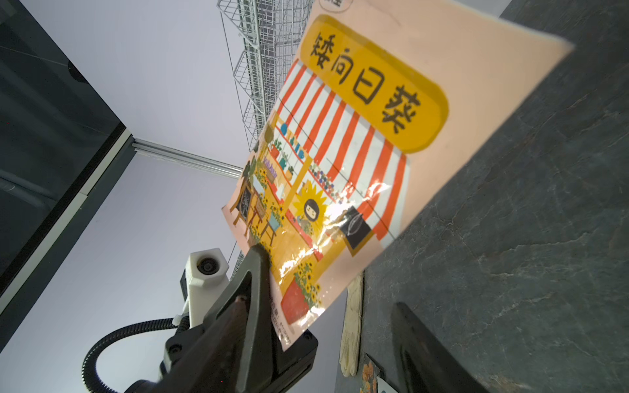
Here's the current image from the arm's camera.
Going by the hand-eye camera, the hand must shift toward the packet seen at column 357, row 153 up.
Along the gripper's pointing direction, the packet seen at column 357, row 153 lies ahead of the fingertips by 2.3 centimetres.
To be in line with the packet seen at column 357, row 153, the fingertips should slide 1.6 centimetres to the right.
